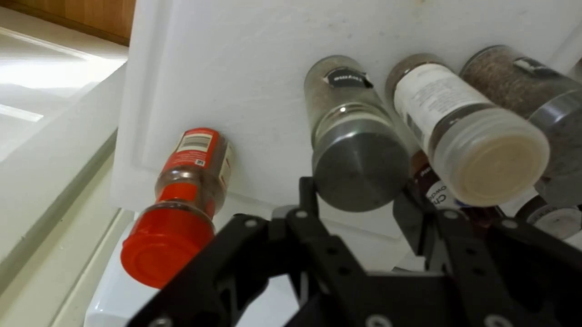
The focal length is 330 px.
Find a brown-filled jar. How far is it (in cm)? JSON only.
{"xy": [509, 81], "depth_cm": 19.1}
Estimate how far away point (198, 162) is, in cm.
21.0
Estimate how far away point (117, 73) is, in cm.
70.7
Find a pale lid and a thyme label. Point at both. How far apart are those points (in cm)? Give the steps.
Pale lid: pixel (501, 162), depth ≈ 14.7 cm
Thyme label: pixel (348, 79), depth ≈ 18.7 cm
Offset across the image ≈ 7.7 cm
Depth offset = 18.7 − 14.7 = 4.0 cm
Straight-line distance = √(offset across the image² + depth offset²) = √(7.7² + 4.0²) = 8.7 cm
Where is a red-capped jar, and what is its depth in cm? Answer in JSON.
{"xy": [182, 200], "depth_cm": 18.4}
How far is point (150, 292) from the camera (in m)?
0.299
